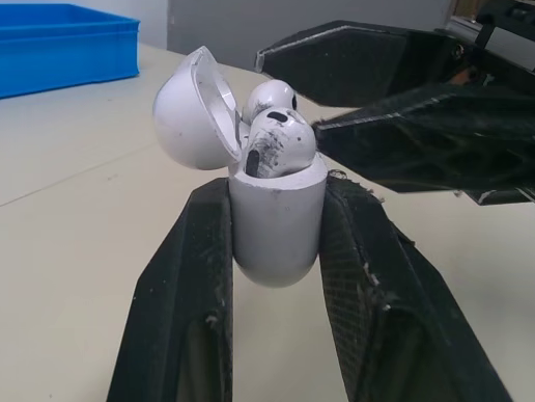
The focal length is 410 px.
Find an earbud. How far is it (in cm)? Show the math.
Location: (280, 149)
Edges: (248, 142), (315, 142)
Size in pixels = 315 − 248 = 67 px
Actual size ≈ 1.3 cm
Distance = focal length × actual size / size in pixels = 410 × 1.3 / 67 = 8.0 cm
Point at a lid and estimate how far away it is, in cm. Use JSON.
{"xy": [195, 115], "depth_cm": 8.1}
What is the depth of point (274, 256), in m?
0.08
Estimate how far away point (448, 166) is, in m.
0.09
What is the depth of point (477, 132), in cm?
8.3
